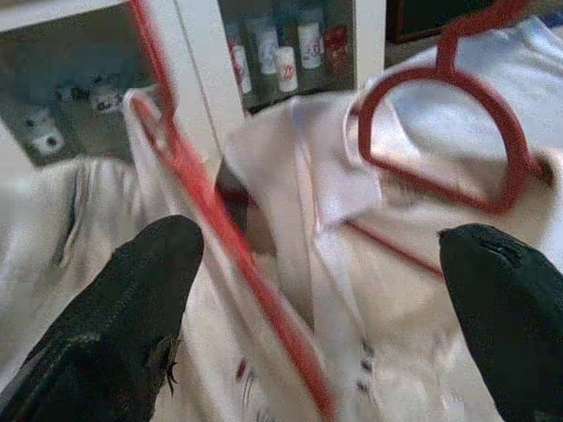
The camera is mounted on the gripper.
1. Tell me the distance from the viewpoint to the surface at x=210, y=99. Give it in centimeters. No need to be exact.
69 centimeters
2. depth from camera for the surface at x=548, y=115
Give it in centimeters. No need to be exact.
24 centimeters
3. How much distance separates the camera from the surface at x=261, y=171 (centimeters)? No need to be exact.
25 centimeters
